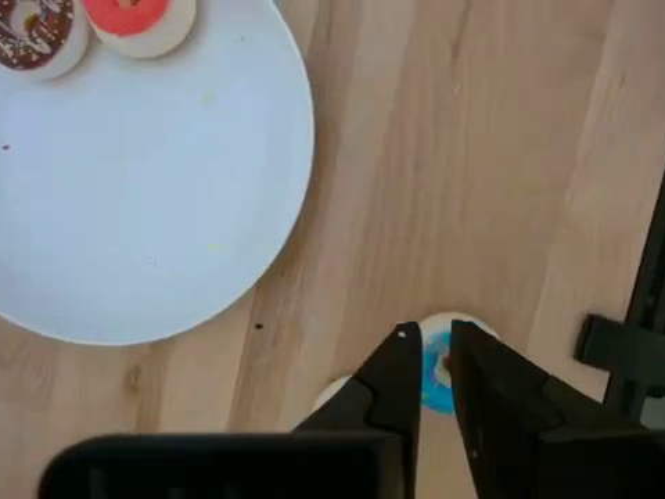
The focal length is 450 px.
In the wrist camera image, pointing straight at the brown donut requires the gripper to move up.
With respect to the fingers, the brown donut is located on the left.
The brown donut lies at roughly 20 centimetres from the camera.
